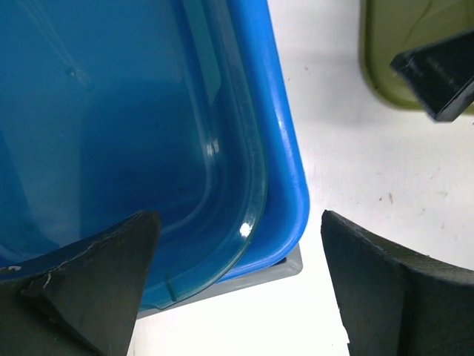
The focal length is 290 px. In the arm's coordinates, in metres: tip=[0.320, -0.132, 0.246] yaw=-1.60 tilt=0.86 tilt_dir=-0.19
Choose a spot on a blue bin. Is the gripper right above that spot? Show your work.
Blue bin: at (142, 104)
Spot straight below the gripper: (206, 189)
Offset right in the image ≈ -0.074 m
Offset up in the image ≈ 0.097 m
Image right, in the arm's axes = (cos(yaw), sin(yaw)) = (cos(-1.60), sin(-1.60)) = (-0.029, -1.000)
Image up, in the arm's axes = (-sin(yaw), cos(yaw)) = (1.000, -0.029)
Move = offset right × image right + offset up × image up = -0.074 × (-0.029, -1.000) + 0.097 × (1.000, -0.029) = (0.099, 0.071) m
Goal = tip + move = (0.320, -0.132) + (0.099, 0.071) = (0.419, -0.061) m
Length of the move = √(0.099² + 0.071²) = 0.122 m
Lined up (within 0.02 m)? 0.122 ≥ 0.02, so no
